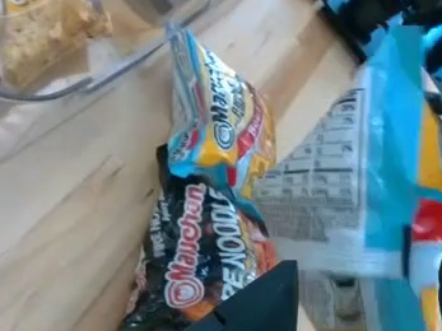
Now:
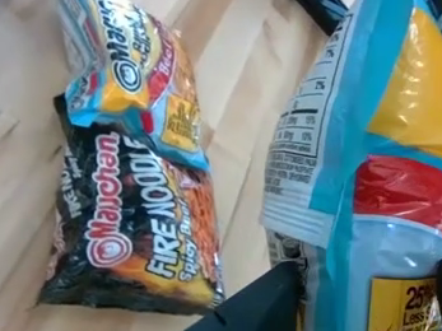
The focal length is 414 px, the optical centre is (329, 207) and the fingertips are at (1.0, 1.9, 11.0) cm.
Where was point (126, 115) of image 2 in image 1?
[216, 169]
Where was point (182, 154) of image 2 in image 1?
[256, 208]
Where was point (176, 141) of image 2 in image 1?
[252, 196]
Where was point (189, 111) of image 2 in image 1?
[267, 169]
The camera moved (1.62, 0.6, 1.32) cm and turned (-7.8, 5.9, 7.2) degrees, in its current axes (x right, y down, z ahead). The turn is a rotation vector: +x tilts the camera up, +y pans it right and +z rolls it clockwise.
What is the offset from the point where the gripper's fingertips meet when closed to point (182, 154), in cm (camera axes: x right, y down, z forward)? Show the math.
Match in image 1: (256, 208)
Lens distortion: small
Corrected for the turn = (256, 208) rotated by (7.8, -5.9, -7.2) degrees = (208, 163)
Shift in x = 208 - 182 = 26 px
Pixels from centre = 208 - 329 = -121 px
Depth = (focal length × move right - pixels from centre × move ahead) / shift = (414 × 1.62 - (-121) × 1.32) / 26 = (670.68 - (-159.72)) / 26 = 830.4 / 26 = 31.9 cm
Right of the camera = (x - centre x) × depth / focal length = (182 - 329) × 31.9 / 414 = -11.3 cm
Down from the camera = (y - centre y) × depth / focal length = (154 - 207) × 31.9 / 414 = -4.1 cm
Offset = (right, down, depth) - fingertips = (-11.3, -4.1, 31.9) - (1.0, 1.9, 11.0) = (-12.3, -6.0, 20.9) cm
Between the fingers? no
